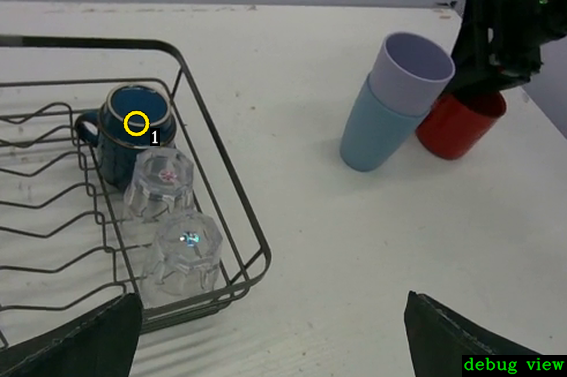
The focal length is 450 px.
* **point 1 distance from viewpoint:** 0.353 m.
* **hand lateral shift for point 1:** Left: 0.114 m.
